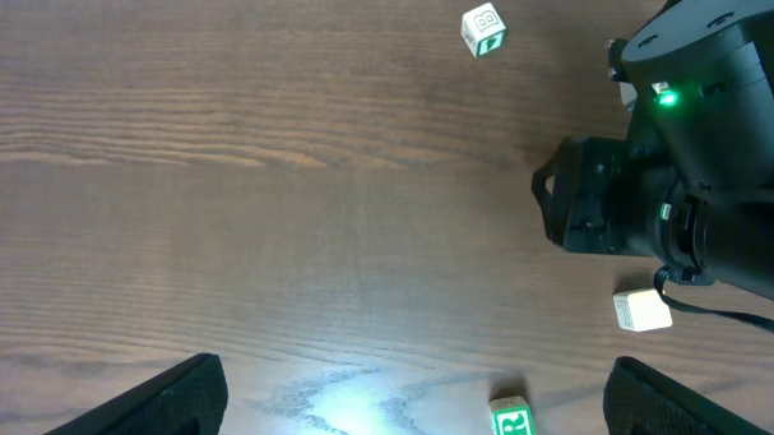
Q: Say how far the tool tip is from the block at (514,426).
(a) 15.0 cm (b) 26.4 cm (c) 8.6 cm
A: b
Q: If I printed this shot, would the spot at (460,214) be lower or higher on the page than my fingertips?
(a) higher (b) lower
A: a
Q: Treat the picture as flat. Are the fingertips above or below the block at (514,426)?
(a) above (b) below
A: a
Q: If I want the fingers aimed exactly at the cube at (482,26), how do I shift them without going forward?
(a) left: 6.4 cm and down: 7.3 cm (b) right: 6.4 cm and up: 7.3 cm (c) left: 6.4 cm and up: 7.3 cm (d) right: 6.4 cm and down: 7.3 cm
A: b
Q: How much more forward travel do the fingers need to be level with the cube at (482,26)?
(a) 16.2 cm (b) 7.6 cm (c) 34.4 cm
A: c
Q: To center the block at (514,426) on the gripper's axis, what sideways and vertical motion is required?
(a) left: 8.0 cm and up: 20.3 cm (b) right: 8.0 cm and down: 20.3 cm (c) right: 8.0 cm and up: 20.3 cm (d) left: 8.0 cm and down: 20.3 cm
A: b
